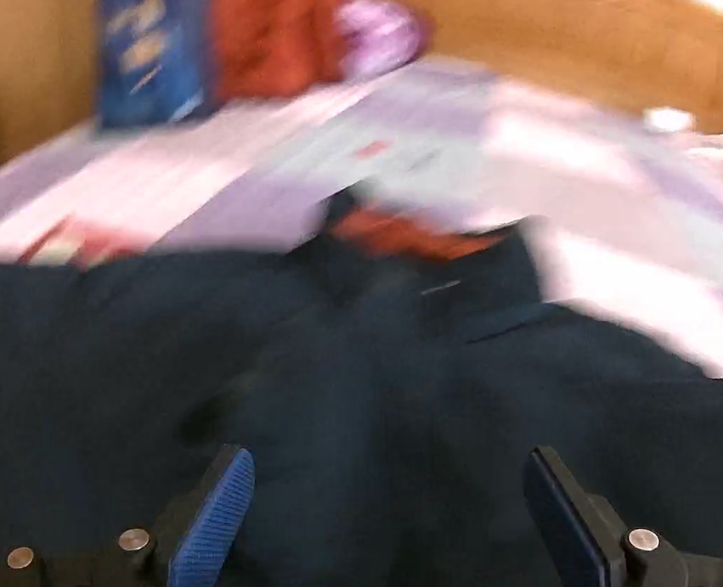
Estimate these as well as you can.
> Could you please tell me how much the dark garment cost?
I'm sorry, but the photo doesn't show what the dark garment cost, so I can't tell.
> Would you say the spot at (x=637, y=20) lies more than 700 millimeters from where the camera is? (Y/N)
Y
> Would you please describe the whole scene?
A dark garment with a collar is spread out over a patchwork-like surface in pink, purple and pale grey. Behind it are a blue item, a reddish-orange item and a shiny purple item, with brown wood-like surfaces at the back. Two gripper fingers are visible at the bottom of the view.
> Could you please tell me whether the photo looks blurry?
Yes, much of the photo looks blurry.
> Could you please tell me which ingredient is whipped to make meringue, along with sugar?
Egg whites.
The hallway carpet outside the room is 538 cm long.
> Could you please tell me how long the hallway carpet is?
The hallway carpet is 538 cm long.
